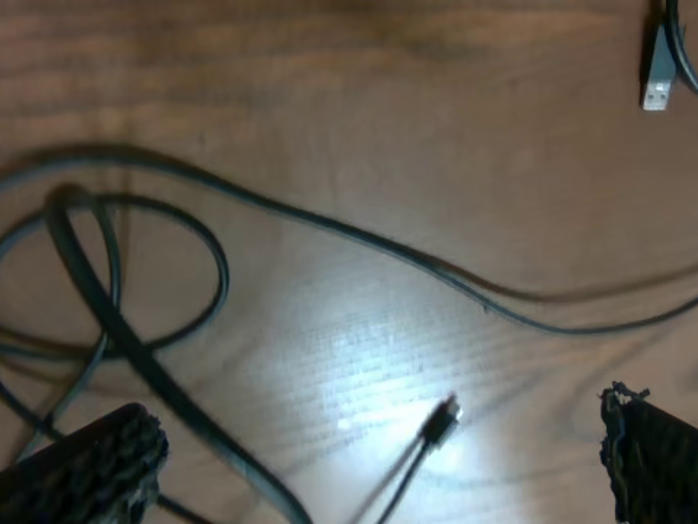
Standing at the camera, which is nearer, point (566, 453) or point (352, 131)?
point (352, 131)

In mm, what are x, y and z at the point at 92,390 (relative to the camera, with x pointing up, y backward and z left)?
(-64, -244, 127)

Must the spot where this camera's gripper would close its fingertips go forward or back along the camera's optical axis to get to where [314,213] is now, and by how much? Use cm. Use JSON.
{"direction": "forward", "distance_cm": 13.7}

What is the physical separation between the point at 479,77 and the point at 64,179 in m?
0.19

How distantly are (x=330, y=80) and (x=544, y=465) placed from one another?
25.9 cm

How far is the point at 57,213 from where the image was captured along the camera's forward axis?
220 mm

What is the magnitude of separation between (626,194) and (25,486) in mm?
273

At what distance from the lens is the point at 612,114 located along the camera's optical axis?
23.3 cm

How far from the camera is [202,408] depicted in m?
0.25

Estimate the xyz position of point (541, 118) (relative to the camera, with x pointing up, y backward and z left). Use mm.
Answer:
(72, -230, -97)

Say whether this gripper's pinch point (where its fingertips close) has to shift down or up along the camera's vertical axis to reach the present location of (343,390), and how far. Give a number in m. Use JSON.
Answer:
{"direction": "down", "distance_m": 0.037}

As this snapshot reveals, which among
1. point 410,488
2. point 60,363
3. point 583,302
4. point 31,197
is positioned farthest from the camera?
point 410,488

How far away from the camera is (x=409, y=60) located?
217 millimetres

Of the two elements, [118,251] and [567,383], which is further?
[567,383]

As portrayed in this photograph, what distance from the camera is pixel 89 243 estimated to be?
0.23m

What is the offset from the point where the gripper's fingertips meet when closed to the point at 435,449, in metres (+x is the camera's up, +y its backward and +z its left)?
(-0.077, -0.181, -0.045)

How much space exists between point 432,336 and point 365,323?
3.8 centimetres

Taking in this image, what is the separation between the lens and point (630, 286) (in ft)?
0.86

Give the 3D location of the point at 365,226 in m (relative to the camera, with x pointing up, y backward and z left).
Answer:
(0.018, -0.236, -0.009)

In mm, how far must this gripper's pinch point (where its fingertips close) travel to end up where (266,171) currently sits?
157

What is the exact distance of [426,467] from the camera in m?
0.28

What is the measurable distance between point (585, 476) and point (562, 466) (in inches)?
0.81

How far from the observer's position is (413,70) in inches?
8.60

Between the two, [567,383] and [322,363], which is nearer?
[322,363]

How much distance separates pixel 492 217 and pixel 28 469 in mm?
216

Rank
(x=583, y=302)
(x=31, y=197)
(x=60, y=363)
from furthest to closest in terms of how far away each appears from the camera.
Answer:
(x=583, y=302)
(x=60, y=363)
(x=31, y=197)

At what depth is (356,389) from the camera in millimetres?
260
